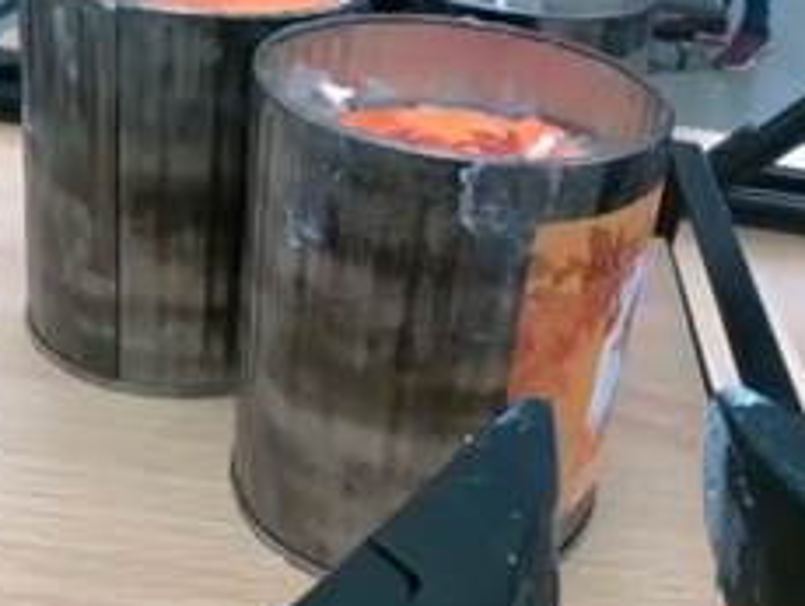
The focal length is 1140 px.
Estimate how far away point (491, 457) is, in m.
0.09
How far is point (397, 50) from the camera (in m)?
0.23
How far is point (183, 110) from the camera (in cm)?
22.0
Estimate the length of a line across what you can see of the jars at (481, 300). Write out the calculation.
Actual size: about 6.7 cm
Edge pixels: (243, 281), (630, 313)
Size in the image = sqrt((630 - 243)^2 + (313 - 281)^2) = 388 px
